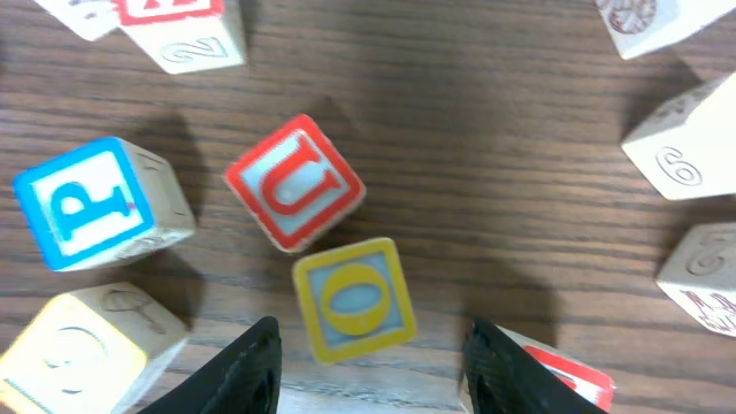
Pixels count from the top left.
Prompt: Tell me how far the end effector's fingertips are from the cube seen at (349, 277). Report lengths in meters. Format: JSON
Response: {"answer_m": 0.017}

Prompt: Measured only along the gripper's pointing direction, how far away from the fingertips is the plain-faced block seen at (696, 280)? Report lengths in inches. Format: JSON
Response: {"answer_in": 1.2}

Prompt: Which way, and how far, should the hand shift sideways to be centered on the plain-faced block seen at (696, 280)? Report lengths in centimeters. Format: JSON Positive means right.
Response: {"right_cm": 11.2}

